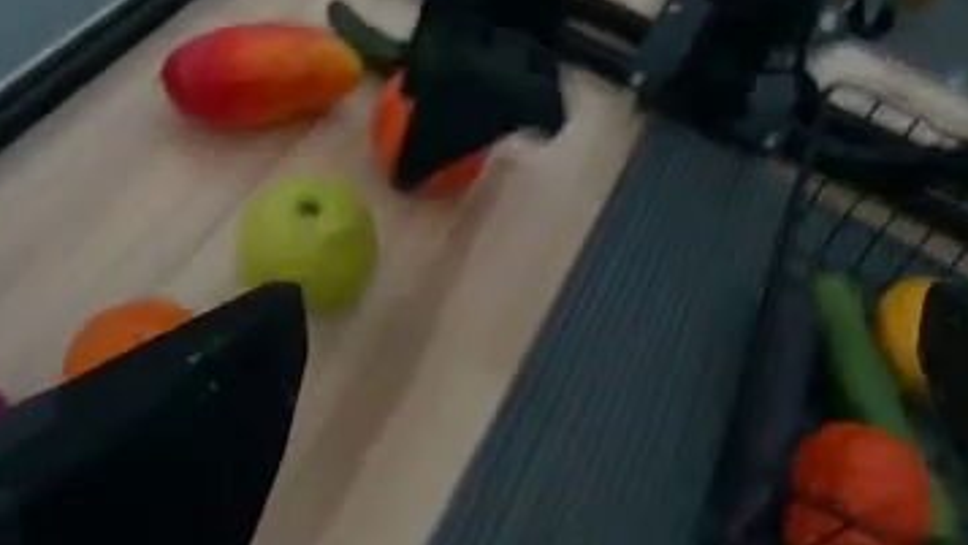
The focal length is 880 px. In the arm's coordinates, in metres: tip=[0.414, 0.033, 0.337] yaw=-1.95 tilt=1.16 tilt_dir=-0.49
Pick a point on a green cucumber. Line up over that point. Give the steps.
Green cucumber: pixel (860, 375)
Going straight down, the gripper lands: below the image
Offset right in the image ≈ 0.253 m
Offset up in the image ≈ 0.218 m
Image right, in the arm's axes = (cos(yaw), sin(yaw)) = (cos(-1.95), sin(-1.95)) = (-0.370, -0.929)
Image up, in the arm's axes = (-sin(yaw), cos(yaw)) = (0.929, -0.370)
Move = offset right * image right + offset up * image up = 0.253 * (-0.370, -0.929) + 0.218 * (0.929, -0.370) = (0.109, -0.316) m
Goal = tip + move = (0.414, 0.033) + (0.109, -0.316) = (0.523, -0.283) m
Length of the move = sqrt(0.109^2 + (-0.316)^2) = 0.334 m
Already lined up (within 0.02 m)? 0.334 >= 0.02, so no
